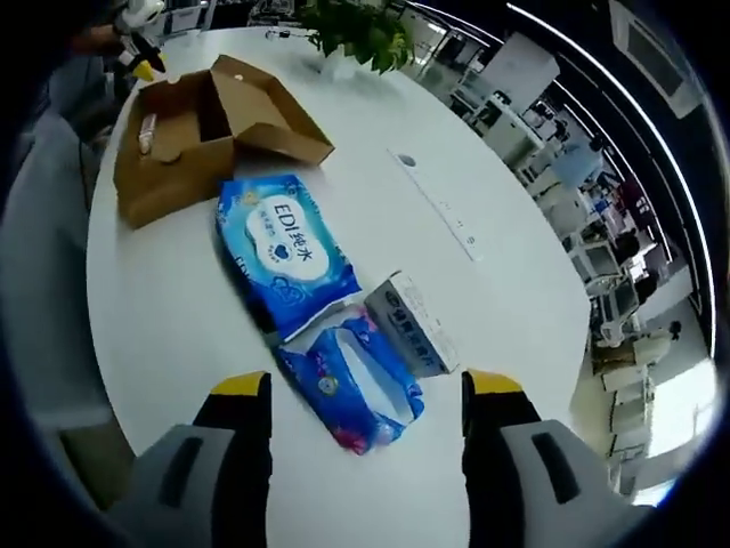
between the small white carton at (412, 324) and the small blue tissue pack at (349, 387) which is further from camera the small white carton
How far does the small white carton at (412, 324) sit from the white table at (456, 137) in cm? 70.3 cm
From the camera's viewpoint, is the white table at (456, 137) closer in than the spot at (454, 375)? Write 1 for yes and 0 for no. 0
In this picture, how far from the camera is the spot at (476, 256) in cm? 40.7 cm
